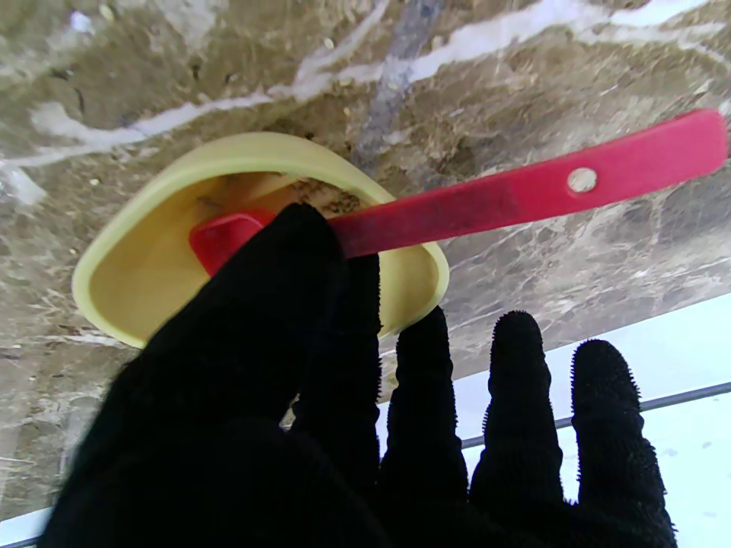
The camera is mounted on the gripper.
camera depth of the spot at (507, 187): 89 mm
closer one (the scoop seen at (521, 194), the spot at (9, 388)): the scoop seen at (521, 194)
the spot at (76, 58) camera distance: 108 mm
